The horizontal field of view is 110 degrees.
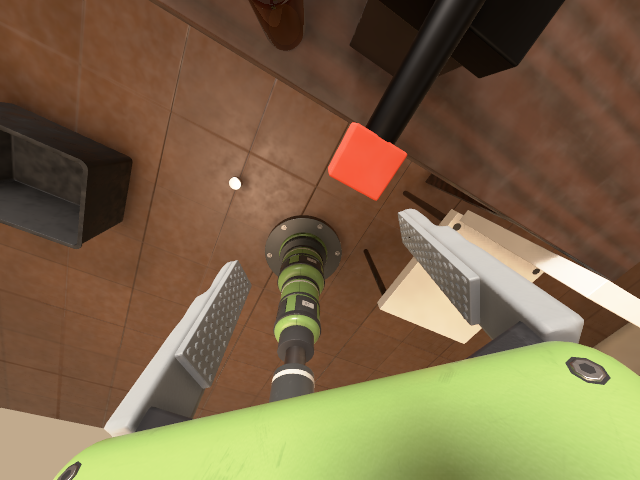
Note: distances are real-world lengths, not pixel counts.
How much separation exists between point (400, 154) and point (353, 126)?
39 mm

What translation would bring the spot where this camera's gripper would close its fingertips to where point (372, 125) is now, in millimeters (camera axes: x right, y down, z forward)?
(37, -87, 10)

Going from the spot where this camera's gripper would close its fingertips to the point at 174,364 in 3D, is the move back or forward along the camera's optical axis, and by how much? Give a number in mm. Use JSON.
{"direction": "back", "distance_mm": 62}

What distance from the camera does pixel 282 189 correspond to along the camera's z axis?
112.0cm

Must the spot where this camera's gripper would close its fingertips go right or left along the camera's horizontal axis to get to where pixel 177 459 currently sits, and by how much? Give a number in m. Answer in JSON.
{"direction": "left", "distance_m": 0.026}

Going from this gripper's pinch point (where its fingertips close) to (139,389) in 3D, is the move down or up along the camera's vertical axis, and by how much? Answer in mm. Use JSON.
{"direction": "down", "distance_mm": 42}

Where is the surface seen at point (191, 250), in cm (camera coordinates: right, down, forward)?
(-71.6, 5.9, 125.3)

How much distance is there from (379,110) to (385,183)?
1.94 inches

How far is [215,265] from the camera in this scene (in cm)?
129.9

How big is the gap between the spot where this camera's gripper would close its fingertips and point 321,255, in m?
0.983

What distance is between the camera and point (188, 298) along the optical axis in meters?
1.395

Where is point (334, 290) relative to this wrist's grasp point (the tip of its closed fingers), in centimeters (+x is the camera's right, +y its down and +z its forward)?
(9.0, 30.7, 125.3)

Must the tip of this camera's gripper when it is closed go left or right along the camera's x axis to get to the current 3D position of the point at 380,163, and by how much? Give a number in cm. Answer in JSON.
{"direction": "right", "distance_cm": 4.4}

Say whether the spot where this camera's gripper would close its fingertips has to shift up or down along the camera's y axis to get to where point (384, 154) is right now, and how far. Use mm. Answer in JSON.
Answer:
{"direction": "up", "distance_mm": 68}

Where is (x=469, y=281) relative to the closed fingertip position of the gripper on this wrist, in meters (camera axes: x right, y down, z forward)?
(0.049, 0.006, -0.072)

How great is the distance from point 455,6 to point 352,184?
0.110m

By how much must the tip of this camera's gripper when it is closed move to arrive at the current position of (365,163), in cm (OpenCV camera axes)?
(3.3, -6.3, 1.7)

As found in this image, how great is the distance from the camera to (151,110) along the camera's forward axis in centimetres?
96.0

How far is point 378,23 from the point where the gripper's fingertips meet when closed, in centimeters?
22.5

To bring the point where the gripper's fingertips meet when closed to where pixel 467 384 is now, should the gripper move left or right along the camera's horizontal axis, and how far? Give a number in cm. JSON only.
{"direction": "right", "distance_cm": 2.5}
